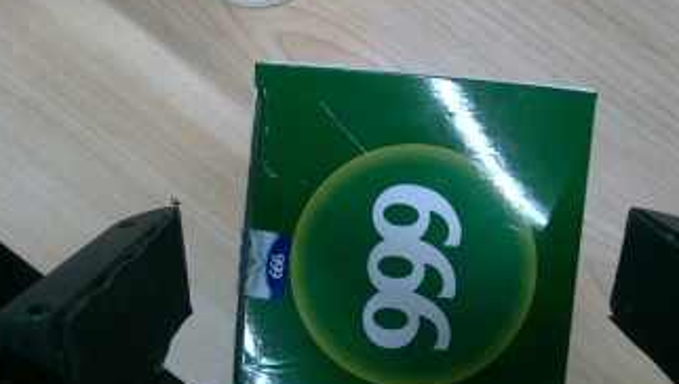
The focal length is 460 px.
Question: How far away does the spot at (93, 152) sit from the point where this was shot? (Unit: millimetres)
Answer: The depth is 186 millimetres.

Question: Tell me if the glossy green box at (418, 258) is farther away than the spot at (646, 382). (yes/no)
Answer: No

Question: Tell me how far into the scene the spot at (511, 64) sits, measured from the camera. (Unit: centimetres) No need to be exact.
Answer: Roughly 17 centimetres.

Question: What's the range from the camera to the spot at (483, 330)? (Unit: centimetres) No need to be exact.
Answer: Maybe 10 centimetres.

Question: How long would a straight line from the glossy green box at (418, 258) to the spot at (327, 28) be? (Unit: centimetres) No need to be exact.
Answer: About 11 centimetres.

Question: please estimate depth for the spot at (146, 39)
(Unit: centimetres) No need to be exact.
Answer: Close to 18 centimetres.

